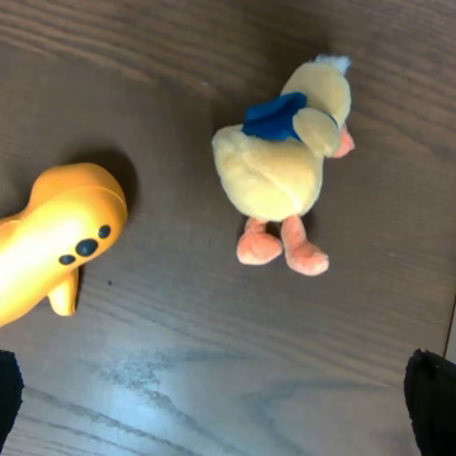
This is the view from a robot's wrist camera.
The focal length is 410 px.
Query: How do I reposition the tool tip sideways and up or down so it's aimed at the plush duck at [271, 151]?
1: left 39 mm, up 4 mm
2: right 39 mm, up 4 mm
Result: 2
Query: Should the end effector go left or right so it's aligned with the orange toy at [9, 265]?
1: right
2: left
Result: 2
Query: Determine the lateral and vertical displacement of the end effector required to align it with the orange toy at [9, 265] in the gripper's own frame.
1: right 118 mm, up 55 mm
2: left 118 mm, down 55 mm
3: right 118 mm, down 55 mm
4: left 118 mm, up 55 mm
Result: 2
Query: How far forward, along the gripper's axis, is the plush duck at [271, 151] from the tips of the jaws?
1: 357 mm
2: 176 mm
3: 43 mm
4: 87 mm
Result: 2
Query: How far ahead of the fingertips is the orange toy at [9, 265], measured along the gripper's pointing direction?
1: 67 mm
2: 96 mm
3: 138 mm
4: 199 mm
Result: 3
